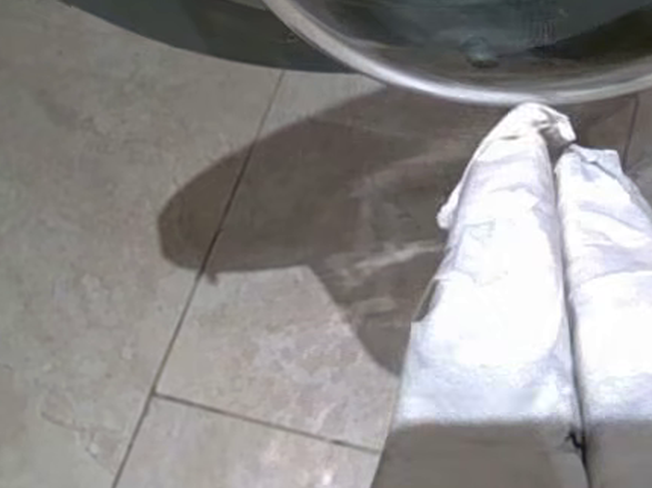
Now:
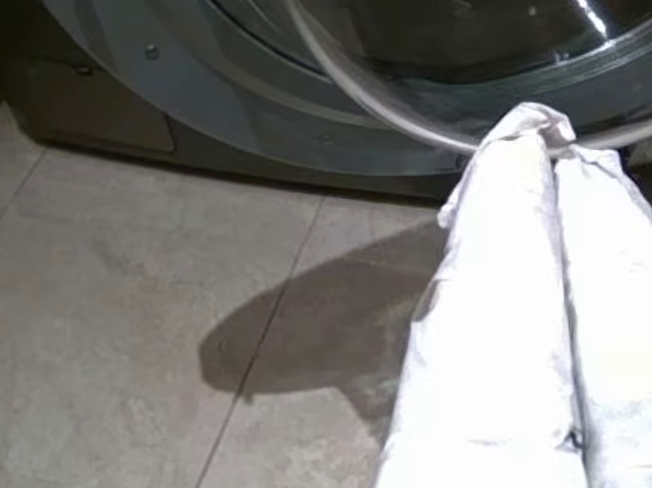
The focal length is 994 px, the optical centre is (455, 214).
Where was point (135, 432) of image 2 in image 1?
[90, 312]
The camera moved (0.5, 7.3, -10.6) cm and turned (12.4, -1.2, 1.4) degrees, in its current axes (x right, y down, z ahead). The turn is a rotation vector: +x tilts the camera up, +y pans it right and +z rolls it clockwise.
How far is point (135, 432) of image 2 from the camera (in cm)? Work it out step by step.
Match in image 1: (90, 312)
Lens distortion: small
With the camera's turn undone = (90, 312) rotated by (-12.4, 1.2, -1.4) degrees = (102, 545)
Shift in y = 545 - 432 = 113 px
Pixels from centre = 545 - 214 = 331 px
Depth = (focal length * move down - pixels from centre * move ahead) / shift = (994 * 7.3 - 331 * (-10.6)) / 113 = (7256.2 - (-3508.6)) / 113 = 10764.8 / 113 = 95.3 cm
